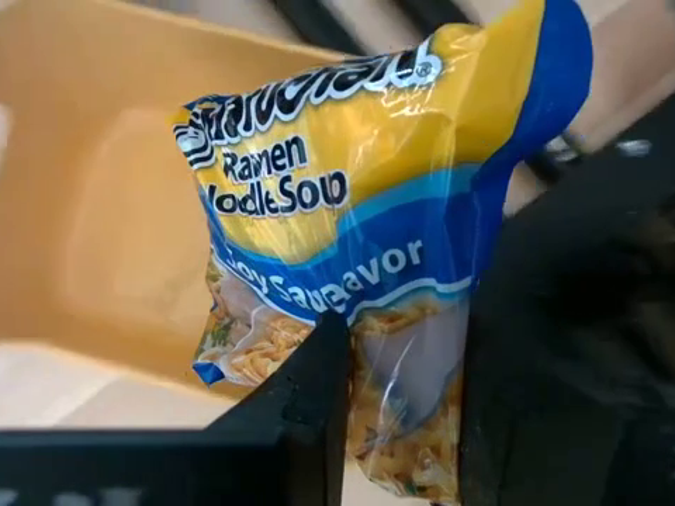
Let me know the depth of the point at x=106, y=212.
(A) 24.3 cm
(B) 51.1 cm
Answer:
(A)
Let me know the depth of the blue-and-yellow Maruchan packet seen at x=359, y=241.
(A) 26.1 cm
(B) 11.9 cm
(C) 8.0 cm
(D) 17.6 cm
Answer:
(C)
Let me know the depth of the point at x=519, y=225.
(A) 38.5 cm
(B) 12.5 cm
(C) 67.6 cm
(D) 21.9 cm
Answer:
(D)
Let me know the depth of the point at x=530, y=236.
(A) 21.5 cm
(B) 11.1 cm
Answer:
(A)
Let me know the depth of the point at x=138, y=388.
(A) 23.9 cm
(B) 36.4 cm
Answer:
(A)
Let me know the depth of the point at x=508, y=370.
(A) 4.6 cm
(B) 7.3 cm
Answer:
(B)
